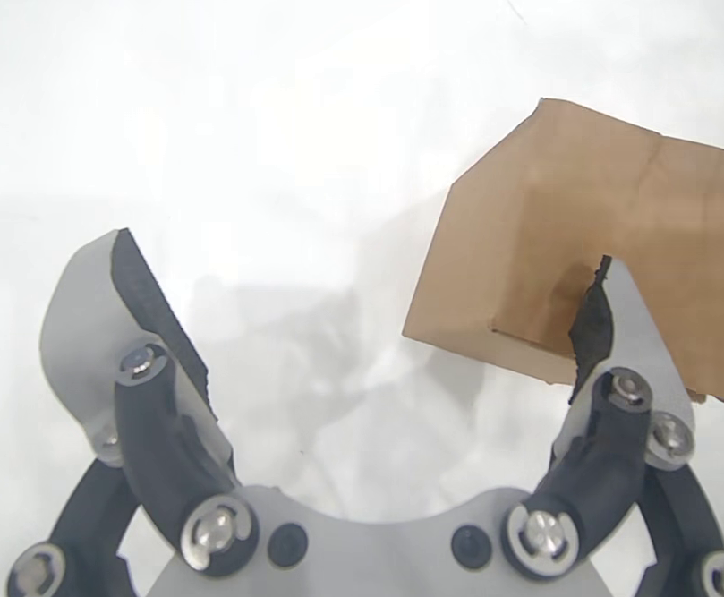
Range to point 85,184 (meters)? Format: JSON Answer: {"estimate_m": 0.175}
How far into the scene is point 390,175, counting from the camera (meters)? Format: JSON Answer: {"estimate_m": 0.205}
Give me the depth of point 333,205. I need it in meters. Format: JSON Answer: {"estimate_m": 0.197}
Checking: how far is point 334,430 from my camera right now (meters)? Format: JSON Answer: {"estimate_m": 0.187}
